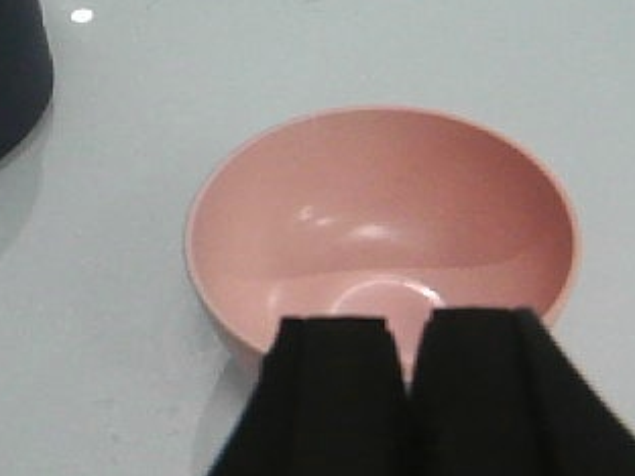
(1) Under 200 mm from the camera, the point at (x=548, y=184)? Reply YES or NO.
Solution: NO
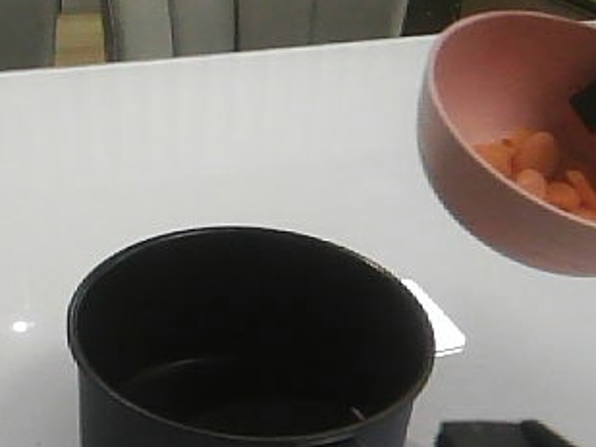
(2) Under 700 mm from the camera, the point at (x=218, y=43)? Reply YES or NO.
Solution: NO
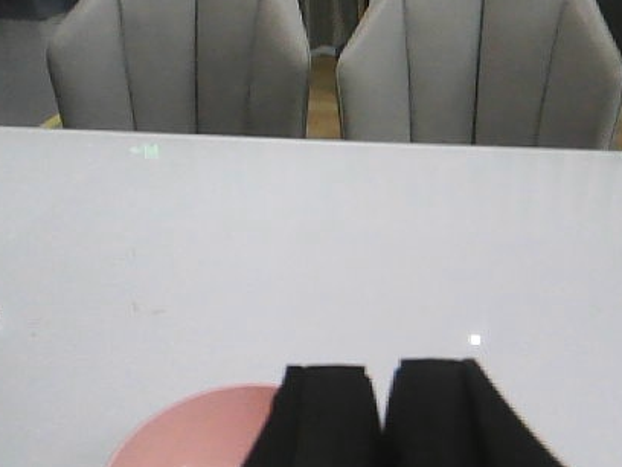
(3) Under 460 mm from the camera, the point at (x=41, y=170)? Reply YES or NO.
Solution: NO
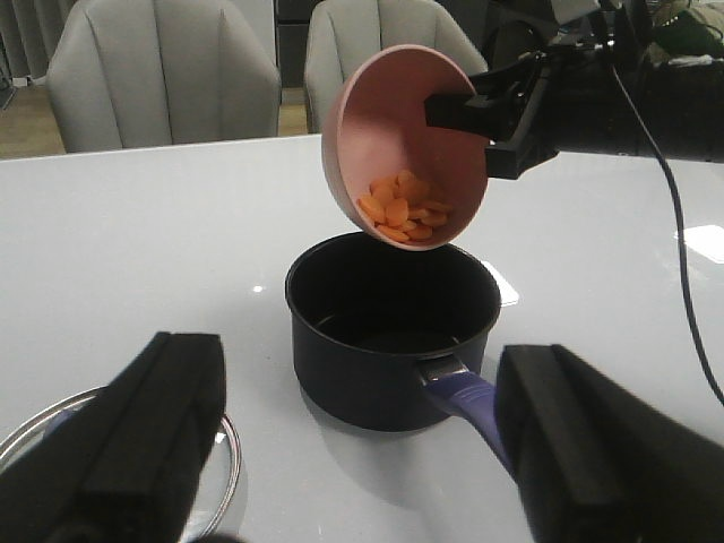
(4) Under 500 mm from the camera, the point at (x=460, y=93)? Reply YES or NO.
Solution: YES
